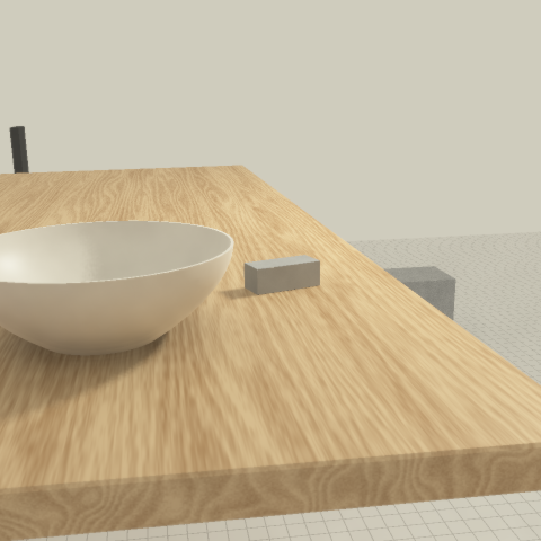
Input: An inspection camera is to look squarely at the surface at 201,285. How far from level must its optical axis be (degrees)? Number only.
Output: 27
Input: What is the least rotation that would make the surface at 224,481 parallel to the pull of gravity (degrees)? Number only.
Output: 0
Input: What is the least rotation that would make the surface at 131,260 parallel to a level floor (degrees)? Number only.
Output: 51
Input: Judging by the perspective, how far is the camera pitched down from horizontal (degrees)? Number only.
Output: 15
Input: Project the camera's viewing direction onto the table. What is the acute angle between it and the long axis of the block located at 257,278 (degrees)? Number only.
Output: 63
